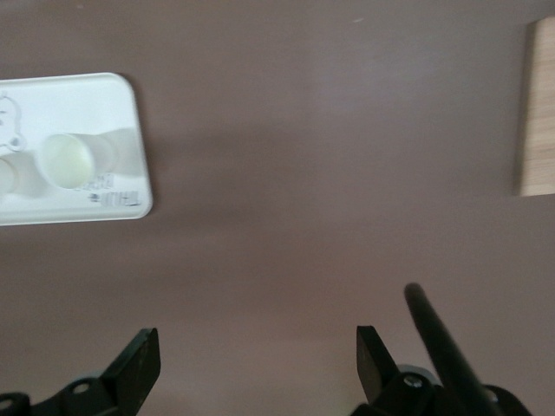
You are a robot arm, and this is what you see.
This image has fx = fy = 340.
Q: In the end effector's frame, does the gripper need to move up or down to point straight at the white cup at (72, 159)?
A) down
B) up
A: B
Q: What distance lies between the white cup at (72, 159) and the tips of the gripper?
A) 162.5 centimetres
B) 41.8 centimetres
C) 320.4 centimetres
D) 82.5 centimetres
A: B
